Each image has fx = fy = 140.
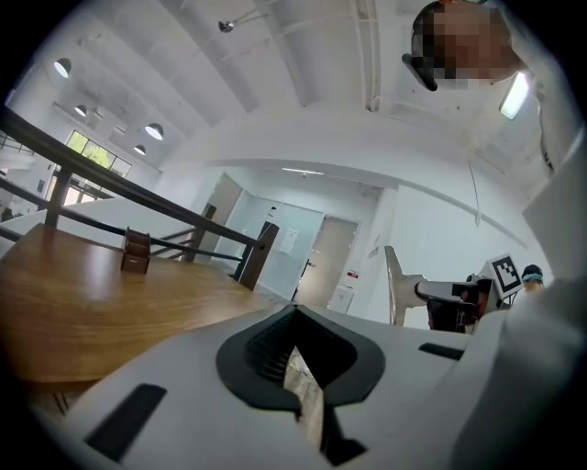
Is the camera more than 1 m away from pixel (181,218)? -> no
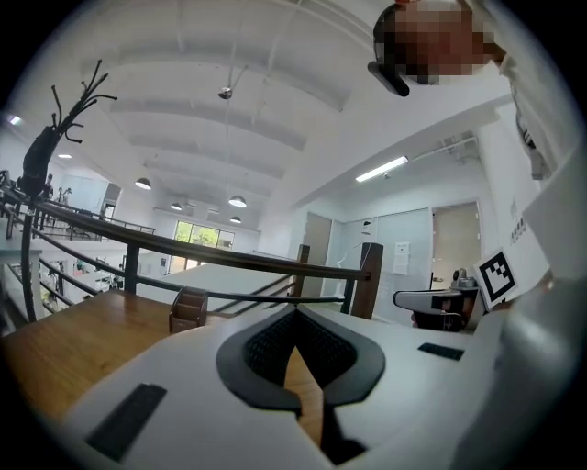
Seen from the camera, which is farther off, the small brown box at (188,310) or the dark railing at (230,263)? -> the dark railing
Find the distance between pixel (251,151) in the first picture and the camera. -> 2.04 m
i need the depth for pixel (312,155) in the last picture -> 2.57 m
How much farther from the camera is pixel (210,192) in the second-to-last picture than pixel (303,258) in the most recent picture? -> 0.75 m
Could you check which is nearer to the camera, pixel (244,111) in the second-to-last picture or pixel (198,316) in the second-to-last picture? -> pixel (198,316) in the second-to-last picture
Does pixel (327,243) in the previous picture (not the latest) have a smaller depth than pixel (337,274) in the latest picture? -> no
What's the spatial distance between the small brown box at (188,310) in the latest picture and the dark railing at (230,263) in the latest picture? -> 0.30 m
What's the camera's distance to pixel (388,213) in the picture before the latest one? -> 1.55 m
